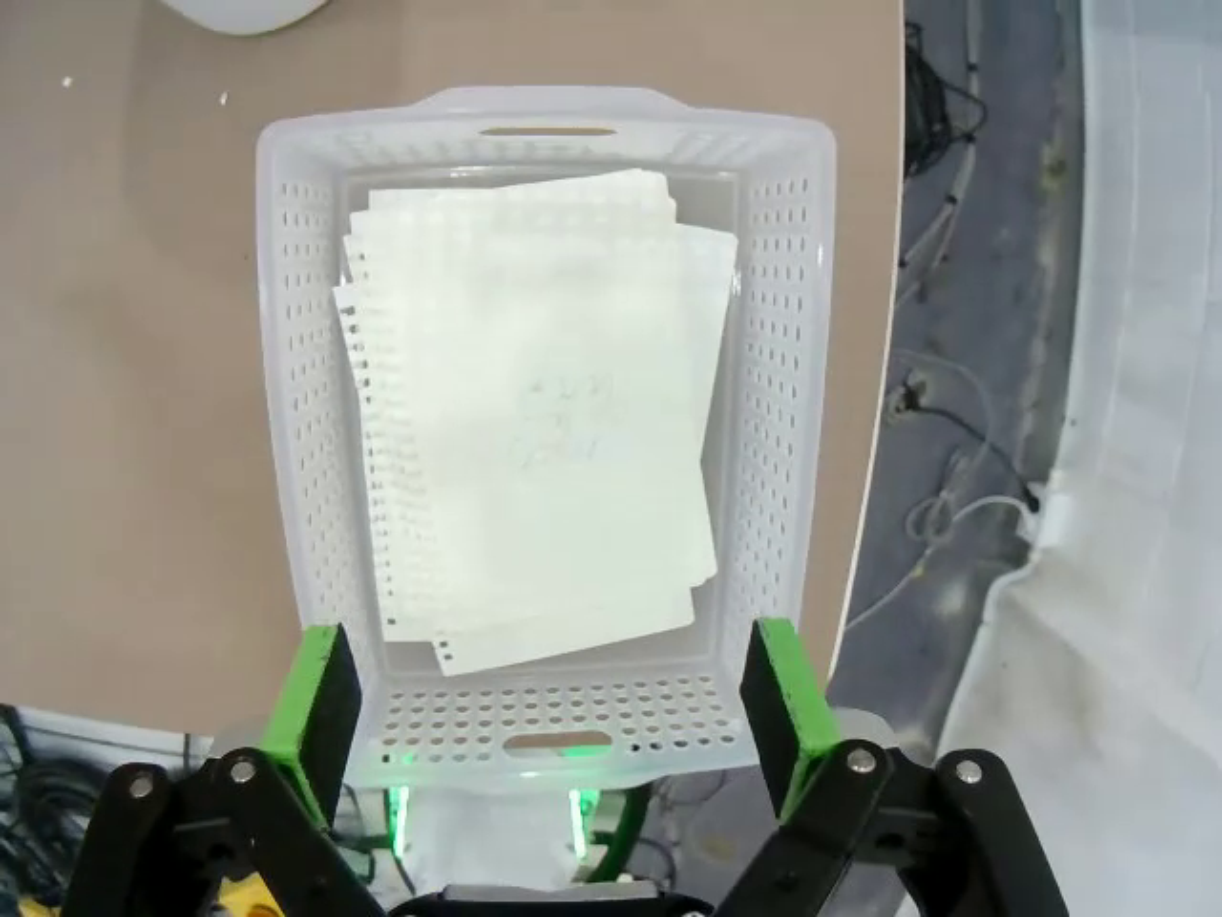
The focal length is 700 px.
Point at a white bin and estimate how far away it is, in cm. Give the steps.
Position in the image: (753, 176)
Opposite edges: (273, 438), (818, 438)
Apparent span = 818 − 273 = 545 px
True span ≈ 21.2 cm
Distance = focal length × true span ÷ apparent span = 700 × 21.2 ÷ 545 = 27.2 cm
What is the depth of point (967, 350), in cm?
128.7
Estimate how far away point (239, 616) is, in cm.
34.0
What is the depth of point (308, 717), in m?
0.11
